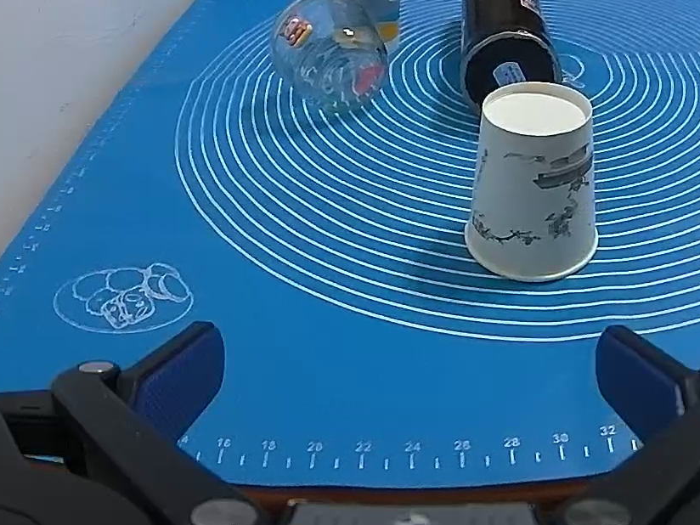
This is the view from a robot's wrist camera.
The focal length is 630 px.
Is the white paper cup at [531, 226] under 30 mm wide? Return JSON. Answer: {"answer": false}
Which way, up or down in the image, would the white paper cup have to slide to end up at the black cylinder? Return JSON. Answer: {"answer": "up"}
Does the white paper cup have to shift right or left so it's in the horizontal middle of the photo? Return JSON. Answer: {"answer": "left"}
